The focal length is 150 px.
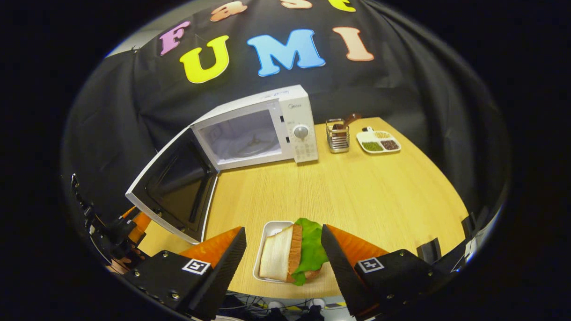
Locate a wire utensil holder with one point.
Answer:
(338, 135)

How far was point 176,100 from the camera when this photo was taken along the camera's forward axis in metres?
0.649

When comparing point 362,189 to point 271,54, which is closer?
point 362,189

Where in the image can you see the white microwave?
(263, 131)

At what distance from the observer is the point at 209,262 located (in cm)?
6.9

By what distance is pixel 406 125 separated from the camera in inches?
26.18

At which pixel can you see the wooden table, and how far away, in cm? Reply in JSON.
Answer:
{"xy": [357, 191], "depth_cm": 34.4}

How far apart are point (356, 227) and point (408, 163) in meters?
0.312

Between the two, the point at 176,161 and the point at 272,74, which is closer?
the point at 176,161

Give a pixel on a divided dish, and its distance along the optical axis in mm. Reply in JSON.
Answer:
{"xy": [378, 140], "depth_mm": 500}

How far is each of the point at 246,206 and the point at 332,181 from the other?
0.247 meters

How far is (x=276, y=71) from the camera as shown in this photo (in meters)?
0.589

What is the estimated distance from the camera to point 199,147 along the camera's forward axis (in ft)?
1.503

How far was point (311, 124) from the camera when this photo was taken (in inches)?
16.03

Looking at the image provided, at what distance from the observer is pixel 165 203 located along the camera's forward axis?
225 millimetres

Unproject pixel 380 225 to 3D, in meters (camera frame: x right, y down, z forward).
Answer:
(0.207, 0.156, 0.247)

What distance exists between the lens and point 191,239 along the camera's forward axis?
24.4cm

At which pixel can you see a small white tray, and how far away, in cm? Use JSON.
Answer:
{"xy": [270, 229], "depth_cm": 28.2}

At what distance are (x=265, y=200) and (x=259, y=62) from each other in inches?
26.74

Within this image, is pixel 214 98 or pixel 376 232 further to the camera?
pixel 214 98

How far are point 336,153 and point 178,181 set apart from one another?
49.7 centimetres

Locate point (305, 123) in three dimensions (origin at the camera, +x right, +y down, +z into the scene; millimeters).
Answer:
(57, -117, 405)
